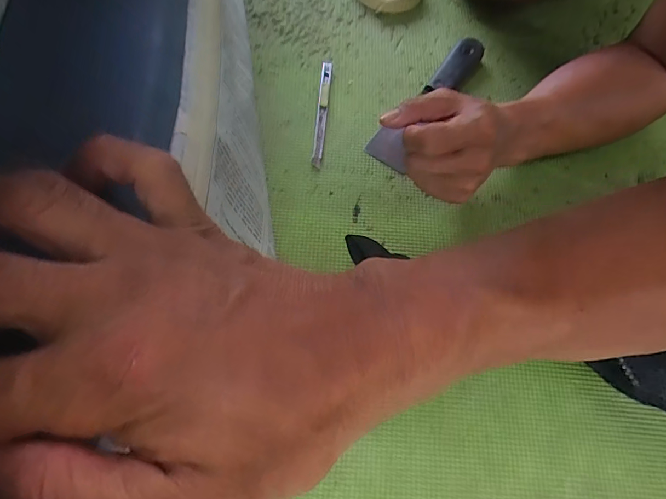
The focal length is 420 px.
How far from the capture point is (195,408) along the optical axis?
11.6 centimetres

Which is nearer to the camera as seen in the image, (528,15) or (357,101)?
(357,101)

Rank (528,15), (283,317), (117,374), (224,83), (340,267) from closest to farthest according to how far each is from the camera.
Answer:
(117,374)
(283,317)
(224,83)
(340,267)
(528,15)

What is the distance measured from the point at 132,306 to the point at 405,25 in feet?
1.708

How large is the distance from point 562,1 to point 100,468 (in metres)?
0.679

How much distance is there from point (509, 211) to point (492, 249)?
0.795 ft

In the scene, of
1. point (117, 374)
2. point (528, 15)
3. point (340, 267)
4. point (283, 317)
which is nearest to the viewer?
point (117, 374)

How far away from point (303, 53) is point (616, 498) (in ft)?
1.669

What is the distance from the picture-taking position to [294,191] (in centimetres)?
40.8

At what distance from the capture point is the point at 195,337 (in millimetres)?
124

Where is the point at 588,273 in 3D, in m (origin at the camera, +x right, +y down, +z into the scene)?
(0.106, 0.010, 0.176)

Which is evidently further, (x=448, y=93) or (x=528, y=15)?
(x=528, y=15)

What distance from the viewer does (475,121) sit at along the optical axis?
0.308 metres

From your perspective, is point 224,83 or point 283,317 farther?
point 224,83

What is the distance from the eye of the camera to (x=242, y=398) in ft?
0.399

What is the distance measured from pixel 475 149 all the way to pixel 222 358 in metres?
0.262

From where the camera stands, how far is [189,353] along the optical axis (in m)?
0.121

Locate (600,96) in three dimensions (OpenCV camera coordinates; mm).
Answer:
(254, -146, 403)

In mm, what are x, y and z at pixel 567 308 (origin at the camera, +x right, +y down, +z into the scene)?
(91, 23, 165)

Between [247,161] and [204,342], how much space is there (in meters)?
0.172

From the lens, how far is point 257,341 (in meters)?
0.130

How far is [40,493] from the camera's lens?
4.10 inches

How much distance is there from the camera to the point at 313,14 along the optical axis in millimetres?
519
